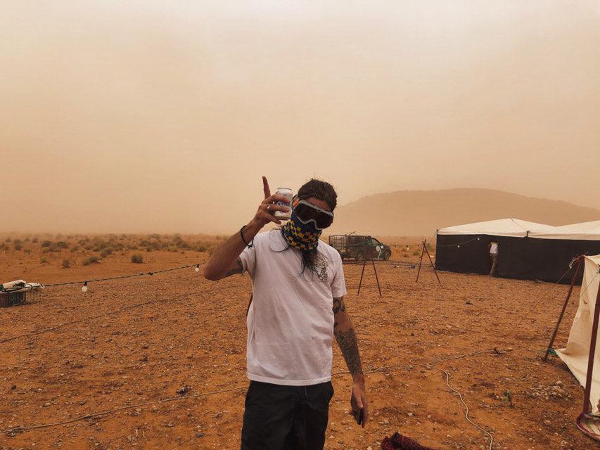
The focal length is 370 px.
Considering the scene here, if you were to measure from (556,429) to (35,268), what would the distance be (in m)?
24.0

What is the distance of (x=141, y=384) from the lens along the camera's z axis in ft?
17.9

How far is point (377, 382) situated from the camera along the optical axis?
18.3 feet

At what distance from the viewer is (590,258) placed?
5824 mm

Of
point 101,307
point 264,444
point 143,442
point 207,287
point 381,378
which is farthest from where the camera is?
point 207,287

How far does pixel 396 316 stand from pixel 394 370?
3.71 m

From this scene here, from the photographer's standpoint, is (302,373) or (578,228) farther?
(578,228)

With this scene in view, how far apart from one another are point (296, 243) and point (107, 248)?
33.1 meters

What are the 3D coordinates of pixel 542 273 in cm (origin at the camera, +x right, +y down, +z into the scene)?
(1092, 217, 1645)

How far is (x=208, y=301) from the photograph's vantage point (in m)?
11.3

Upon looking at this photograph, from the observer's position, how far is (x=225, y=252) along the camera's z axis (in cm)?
199

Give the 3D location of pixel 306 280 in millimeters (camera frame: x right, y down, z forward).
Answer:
(36, 322, 2105)

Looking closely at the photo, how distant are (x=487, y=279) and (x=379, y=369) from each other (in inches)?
520

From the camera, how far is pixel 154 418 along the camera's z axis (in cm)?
452

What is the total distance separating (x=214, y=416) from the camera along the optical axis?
458 centimetres

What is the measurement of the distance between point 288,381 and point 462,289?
13.9 m

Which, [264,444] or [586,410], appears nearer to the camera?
[264,444]

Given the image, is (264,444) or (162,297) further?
(162,297)

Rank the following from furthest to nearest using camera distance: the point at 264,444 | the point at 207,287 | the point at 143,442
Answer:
the point at 207,287 > the point at 143,442 > the point at 264,444

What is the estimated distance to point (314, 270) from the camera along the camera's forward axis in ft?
7.09

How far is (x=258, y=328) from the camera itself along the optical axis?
2.05 meters

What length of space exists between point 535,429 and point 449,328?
14.0ft

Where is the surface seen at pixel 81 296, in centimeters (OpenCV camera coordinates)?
(-717, 235, 1203)
